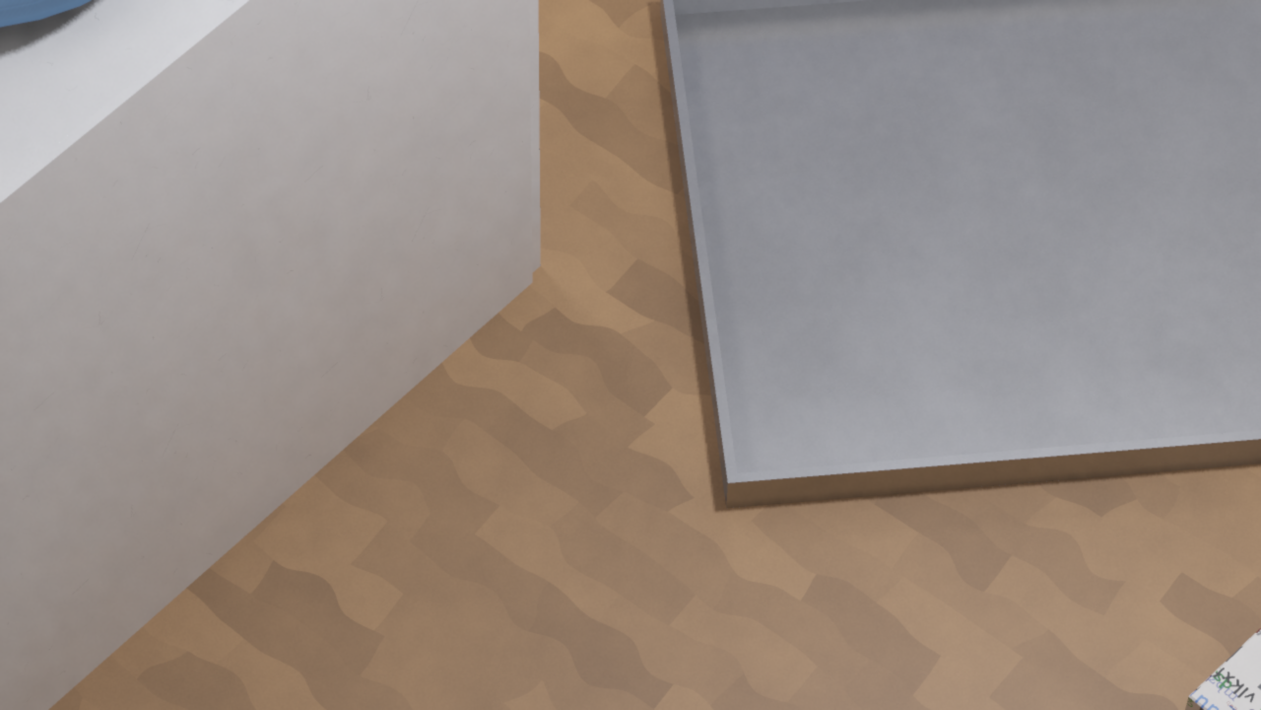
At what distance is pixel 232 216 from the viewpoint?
167.4cm

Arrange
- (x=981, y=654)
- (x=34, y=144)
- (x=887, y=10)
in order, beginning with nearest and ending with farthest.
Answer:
1. (x=34, y=144)
2. (x=981, y=654)
3. (x=887, y=10)

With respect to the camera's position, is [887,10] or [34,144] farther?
[887,10]

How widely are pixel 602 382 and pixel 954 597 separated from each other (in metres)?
0.186

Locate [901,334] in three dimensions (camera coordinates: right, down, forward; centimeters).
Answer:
(12.1, -0.9, 192.1)

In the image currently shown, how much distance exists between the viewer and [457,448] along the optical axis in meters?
1.890

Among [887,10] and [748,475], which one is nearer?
[748,475]

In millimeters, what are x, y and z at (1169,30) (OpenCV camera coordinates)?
(252, -152, 2013)

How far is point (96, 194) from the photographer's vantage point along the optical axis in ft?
5.186

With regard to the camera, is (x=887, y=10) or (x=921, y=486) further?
(x=887, y=10)

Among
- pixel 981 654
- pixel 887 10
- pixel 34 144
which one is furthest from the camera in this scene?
pixel 887 10

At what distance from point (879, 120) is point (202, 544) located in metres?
0.381

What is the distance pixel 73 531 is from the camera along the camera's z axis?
1734 millimetres

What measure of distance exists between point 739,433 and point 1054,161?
20.7 cm

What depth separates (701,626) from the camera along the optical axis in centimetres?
184.4

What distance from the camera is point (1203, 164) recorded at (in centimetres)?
197.2

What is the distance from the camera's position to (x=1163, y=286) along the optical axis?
6.352ft

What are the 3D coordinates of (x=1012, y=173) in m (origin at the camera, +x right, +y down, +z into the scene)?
(0.174, -0.083, 1.968)

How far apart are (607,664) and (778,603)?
7.9cm

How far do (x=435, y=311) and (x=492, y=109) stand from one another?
0.388ft

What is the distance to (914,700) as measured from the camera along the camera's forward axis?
182.6 cm

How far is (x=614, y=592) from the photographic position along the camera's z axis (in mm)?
1852

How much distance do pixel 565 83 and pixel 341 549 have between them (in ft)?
0.873
